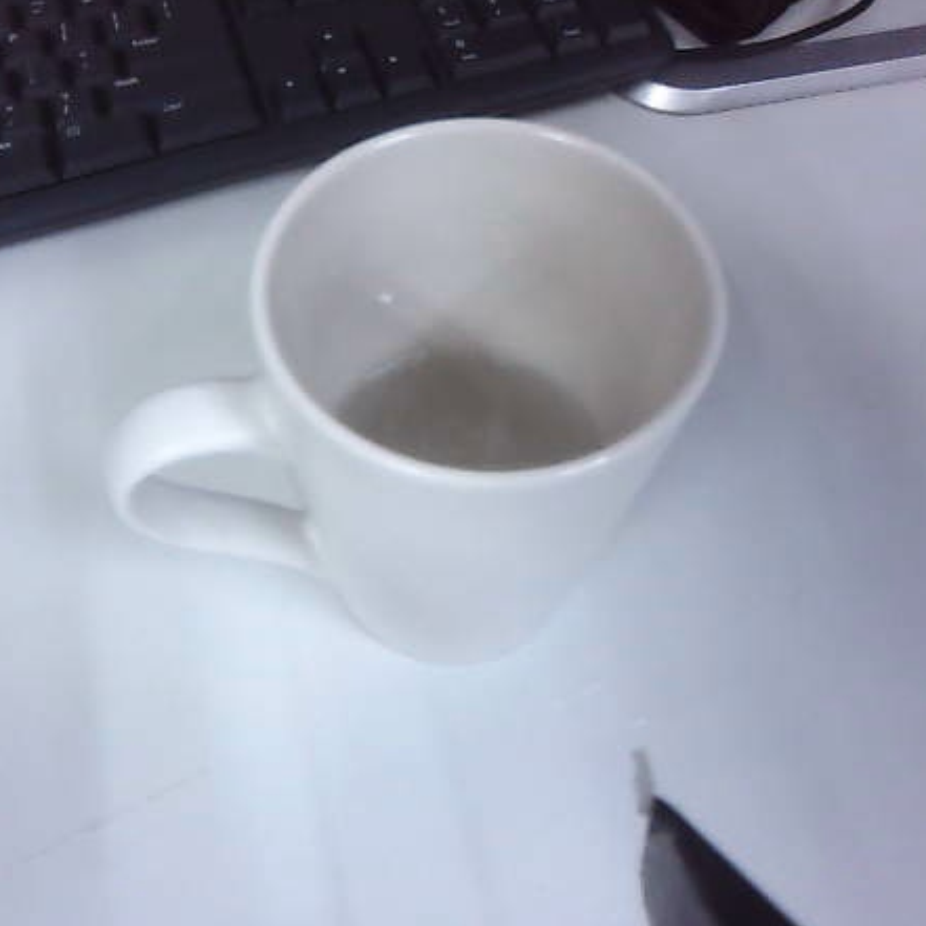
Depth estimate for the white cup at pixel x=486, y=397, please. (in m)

About 0.258m.

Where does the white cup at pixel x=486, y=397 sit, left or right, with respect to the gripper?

Right.

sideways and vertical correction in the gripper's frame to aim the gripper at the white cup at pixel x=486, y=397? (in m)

Right: 0.040m, down: 0.031m.

